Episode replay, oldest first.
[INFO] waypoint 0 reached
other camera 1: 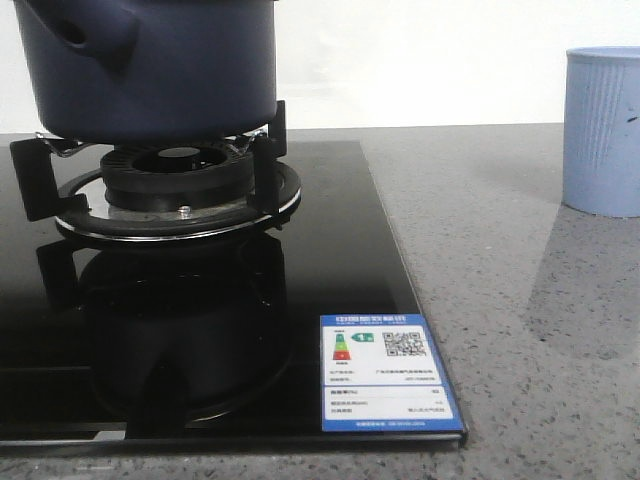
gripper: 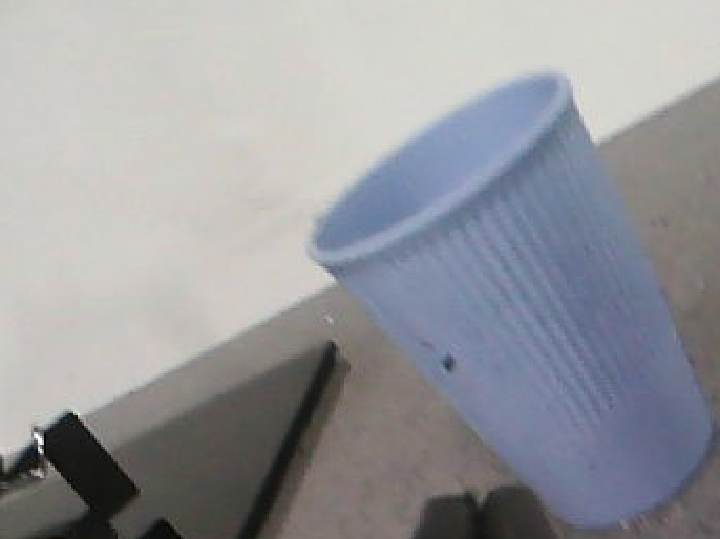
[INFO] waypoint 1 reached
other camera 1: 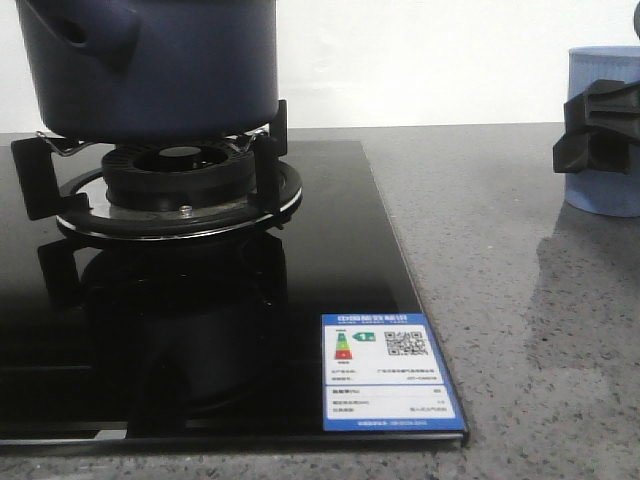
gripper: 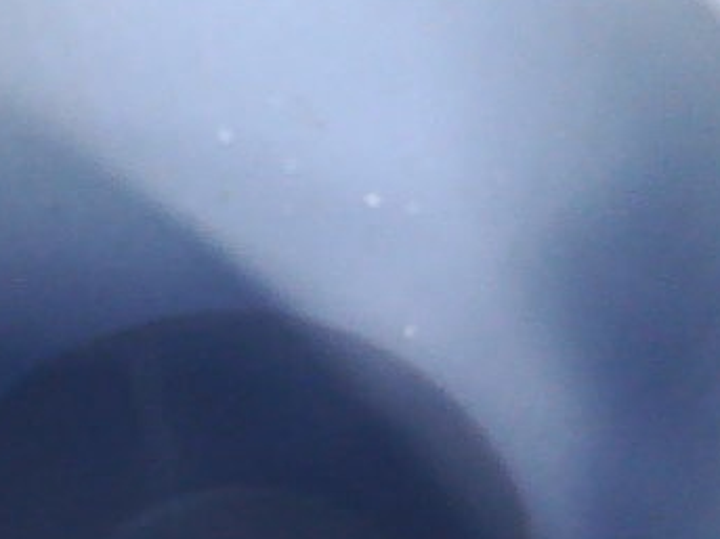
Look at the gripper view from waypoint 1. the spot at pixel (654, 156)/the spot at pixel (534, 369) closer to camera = the spot at pixel (654, 156)
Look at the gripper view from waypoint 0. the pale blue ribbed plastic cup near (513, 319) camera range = 251 mm
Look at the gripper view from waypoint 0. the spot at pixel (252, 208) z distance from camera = 627 mm
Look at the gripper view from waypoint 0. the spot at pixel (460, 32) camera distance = 555 mm
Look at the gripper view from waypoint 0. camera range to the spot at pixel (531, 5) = 540 mm
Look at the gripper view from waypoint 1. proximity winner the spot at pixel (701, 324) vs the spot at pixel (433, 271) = the spot at pixel (701, 324)
